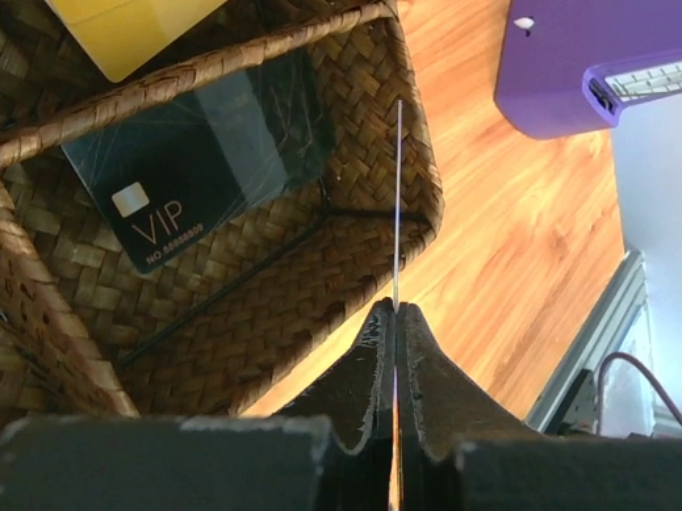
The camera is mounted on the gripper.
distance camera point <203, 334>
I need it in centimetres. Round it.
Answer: Approx. 24 centimetres
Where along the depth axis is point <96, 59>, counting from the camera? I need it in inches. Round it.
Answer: Approx. 7 inches
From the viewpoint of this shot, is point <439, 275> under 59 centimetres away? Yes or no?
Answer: Yes
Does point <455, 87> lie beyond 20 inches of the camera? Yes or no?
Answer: No
